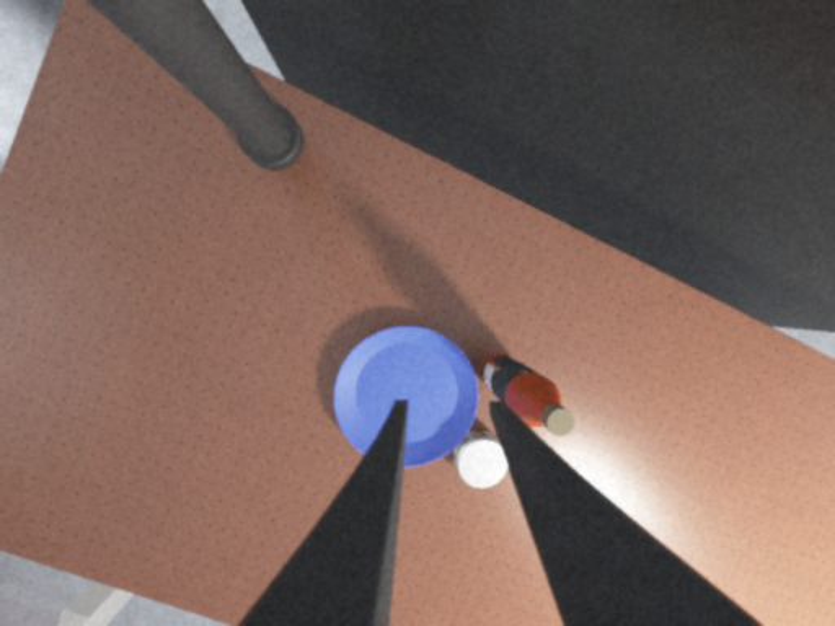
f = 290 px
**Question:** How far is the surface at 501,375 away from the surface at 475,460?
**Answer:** 15.8 centimetres

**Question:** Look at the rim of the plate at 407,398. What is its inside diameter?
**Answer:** 22.4 centimetres

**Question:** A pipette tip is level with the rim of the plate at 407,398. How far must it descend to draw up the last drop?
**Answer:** 1.9 centimetres

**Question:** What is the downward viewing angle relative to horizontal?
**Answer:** 84°

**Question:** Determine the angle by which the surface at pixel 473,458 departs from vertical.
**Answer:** 90°

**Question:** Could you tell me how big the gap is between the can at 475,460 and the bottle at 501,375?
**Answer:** 6.8 centimetres

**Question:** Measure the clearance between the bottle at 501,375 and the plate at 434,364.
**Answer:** 1.4 centimetres

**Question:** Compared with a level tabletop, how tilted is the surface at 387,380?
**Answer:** 0°

